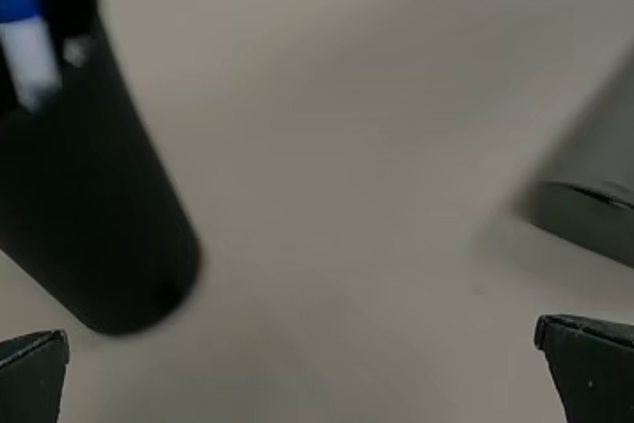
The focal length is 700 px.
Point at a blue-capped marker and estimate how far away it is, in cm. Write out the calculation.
Location: (25, 39)
Endpoints: (3, 54), (48, 41)
Apparent size = sqrt((48 - 3)^2 + (54 - 41)^2) = 47 px
Real size: about 1.5 cm
Depth = focal length * real size / apparent size = 700 * 1.5 / 47 = 22.3 cm
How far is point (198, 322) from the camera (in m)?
0.259
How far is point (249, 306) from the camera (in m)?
0.256
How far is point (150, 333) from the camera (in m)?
0.264
